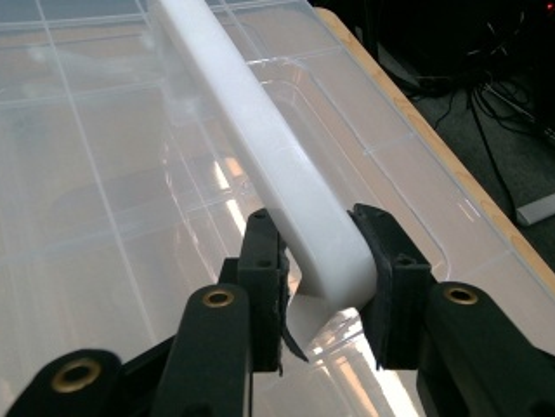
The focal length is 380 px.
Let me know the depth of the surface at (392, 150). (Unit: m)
0.413 metres
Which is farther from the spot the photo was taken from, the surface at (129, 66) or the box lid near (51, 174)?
The surface at (129, 66)
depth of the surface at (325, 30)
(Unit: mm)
518 millimetres
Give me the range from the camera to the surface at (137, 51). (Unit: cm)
41.7 centimetres
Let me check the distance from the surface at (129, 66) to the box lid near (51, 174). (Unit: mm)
150 millimetres
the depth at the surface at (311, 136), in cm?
40.5 centimetres
